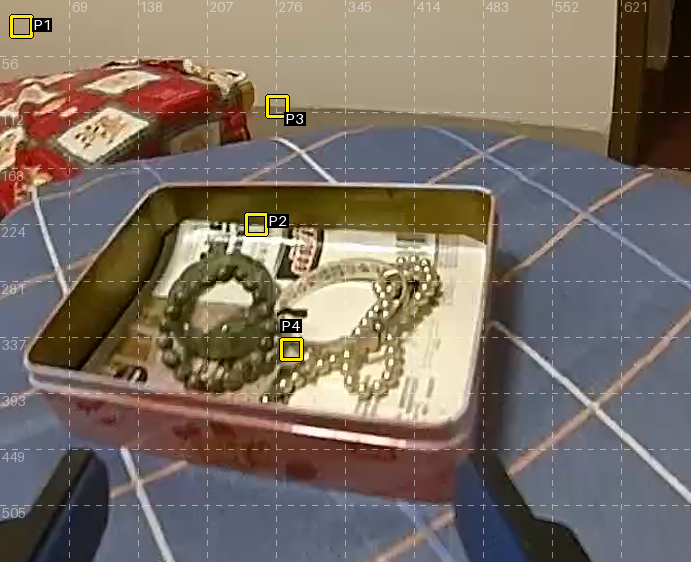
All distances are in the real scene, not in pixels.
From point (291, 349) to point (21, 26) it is 186.7 centimetres.
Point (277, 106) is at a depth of 164.2 centimetres.
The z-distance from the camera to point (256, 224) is 36.8 centimetres.
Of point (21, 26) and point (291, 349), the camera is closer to point (291, 349).
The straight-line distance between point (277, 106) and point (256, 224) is 135.2 centimetres.
